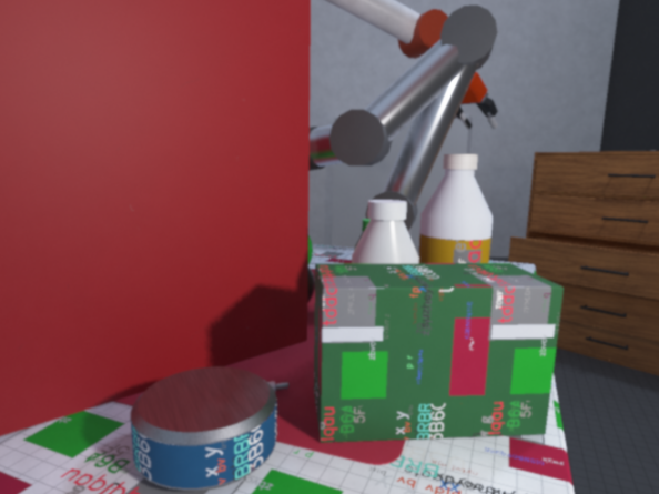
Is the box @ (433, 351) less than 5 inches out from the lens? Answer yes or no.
no

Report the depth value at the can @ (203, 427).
9.4 inches

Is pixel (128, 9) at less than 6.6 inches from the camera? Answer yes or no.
no

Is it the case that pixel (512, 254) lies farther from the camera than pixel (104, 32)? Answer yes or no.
yes

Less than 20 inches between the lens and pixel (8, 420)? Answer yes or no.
yes

